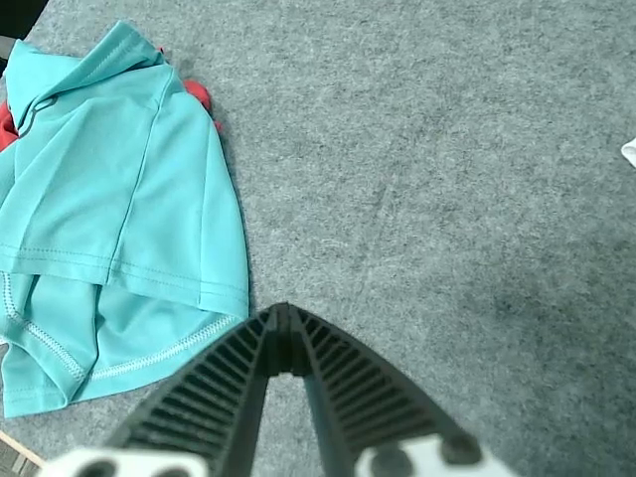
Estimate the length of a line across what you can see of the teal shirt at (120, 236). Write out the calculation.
Real size ≈ 23.6 cm
Edge pixels: (111, 29), (128, 389)
Size in pixels = √((128 − 111)² + (389 − 29)²) = 360 px
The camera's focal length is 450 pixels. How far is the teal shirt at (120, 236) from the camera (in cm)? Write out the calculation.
Depth = focal length × real size ÷ size in pixels = 450 × 23.6 ÷ 360 = 29.5 cm
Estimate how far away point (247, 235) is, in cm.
30.2
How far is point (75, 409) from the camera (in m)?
0.295
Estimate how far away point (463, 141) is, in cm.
28.4
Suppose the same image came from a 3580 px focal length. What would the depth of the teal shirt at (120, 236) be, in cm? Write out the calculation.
Depth = focal length × real size ÷ size in pixels = 3580 × 23.6 ÷ 360 = 234.7 cm
